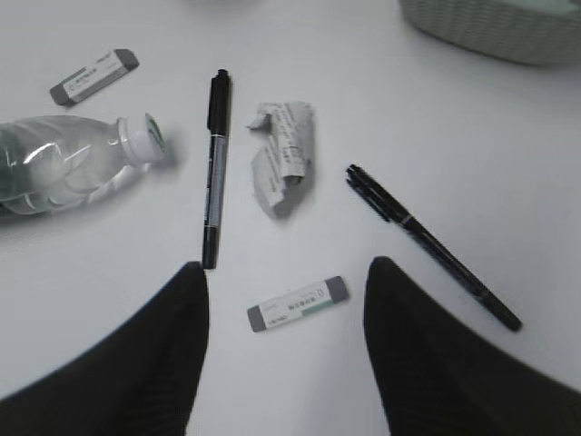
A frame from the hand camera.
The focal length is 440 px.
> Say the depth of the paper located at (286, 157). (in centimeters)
About 25.9 centimeters from the camera.
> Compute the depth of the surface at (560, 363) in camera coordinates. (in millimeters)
Depth: 264 millimeters.
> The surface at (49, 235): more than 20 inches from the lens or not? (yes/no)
no
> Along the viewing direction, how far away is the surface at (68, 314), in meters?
About 0.295 meters from the camera.
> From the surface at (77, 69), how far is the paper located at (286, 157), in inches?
7.3 inches
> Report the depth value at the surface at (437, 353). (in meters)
It's 0.076 meters away.
